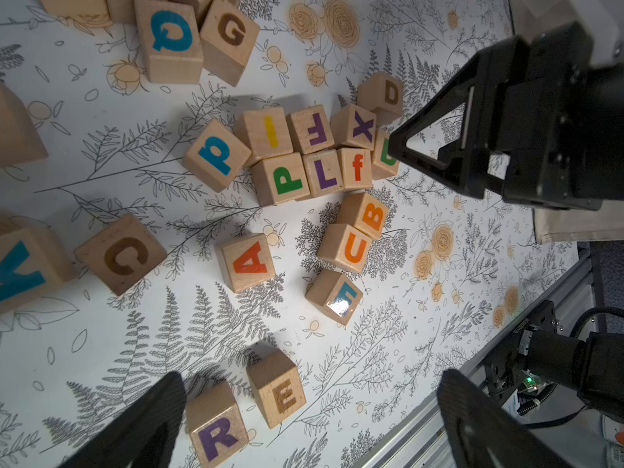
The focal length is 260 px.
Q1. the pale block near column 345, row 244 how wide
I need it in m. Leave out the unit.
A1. 0.039

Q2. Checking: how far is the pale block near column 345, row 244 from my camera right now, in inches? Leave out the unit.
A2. 8.1

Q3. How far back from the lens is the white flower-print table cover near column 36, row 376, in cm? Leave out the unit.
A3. 14.2

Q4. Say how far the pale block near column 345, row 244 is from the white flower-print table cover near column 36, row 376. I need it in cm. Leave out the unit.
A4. 19.9

